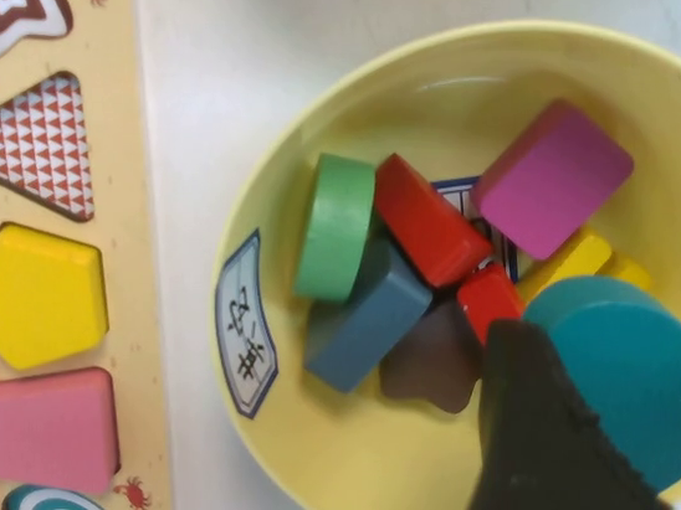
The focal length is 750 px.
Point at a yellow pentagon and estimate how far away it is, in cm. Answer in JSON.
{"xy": [34, 289], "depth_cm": 18.8}
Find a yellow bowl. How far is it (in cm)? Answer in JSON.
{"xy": [449, 99], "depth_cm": 17.6}
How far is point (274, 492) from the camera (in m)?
0.22
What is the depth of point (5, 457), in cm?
19.9
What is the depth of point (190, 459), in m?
0.21
